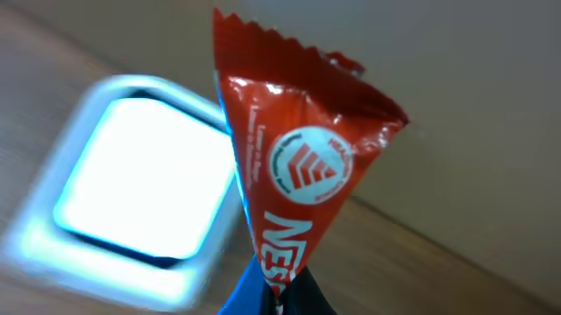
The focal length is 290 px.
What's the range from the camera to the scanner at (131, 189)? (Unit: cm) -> 15 cm
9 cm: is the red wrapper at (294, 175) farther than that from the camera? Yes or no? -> no
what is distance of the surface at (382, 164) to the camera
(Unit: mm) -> 250 mm
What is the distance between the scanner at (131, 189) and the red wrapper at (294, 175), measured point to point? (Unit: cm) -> 12 cm
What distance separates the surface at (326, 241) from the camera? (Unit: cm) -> 28 cm
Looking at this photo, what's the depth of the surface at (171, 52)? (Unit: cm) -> 21 cm
